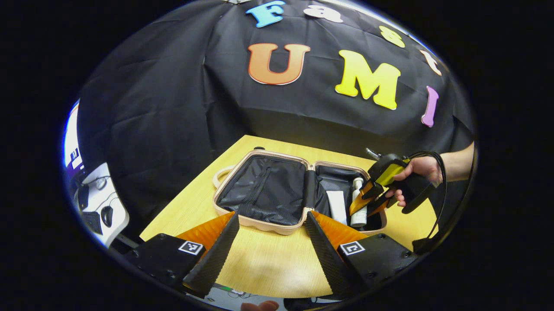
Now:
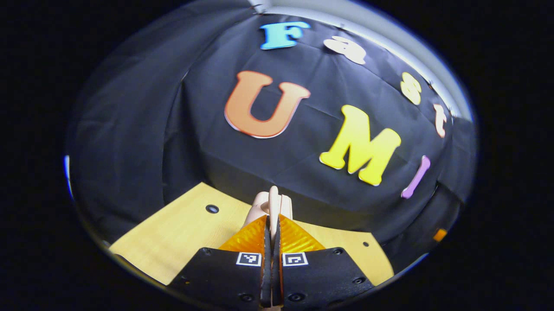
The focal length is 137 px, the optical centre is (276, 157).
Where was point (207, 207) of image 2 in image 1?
[255, 149]
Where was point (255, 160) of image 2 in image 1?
[286, 102]
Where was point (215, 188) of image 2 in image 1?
[257, 136]
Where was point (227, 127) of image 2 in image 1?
[255, 84]
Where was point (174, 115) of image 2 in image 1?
[207, 89]
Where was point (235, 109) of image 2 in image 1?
[257, 71]
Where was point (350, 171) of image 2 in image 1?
[365, 97]
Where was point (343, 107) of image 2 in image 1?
[340, 52]
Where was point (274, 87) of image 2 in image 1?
[281, 49]
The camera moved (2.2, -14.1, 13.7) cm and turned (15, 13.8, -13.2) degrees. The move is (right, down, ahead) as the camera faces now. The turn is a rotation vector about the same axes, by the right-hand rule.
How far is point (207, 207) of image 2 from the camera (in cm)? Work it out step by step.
Same point in image 1: (255, 149)
Lens distortion: too large to triangulate
Estimated depth ≈ 43.1 cm
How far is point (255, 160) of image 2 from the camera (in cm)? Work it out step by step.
Same point in image 1: (286, 102)
Lens distortion: too large to triangulate
Estimated depth ≈ 51.3 cm
